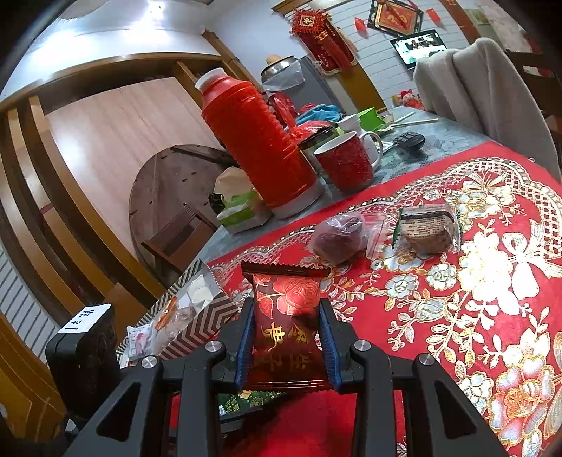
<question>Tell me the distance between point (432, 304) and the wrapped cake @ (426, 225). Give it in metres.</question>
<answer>0.072 metres</answer>
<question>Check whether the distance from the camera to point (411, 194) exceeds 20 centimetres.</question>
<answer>yes</answer>
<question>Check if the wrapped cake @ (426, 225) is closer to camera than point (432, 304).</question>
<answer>no</answer>
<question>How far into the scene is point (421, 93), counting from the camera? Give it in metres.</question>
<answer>0.448 metres</answer>
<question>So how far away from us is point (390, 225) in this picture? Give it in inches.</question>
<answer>9.0 inches</answer>
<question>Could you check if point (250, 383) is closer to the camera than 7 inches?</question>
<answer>yes</answer>
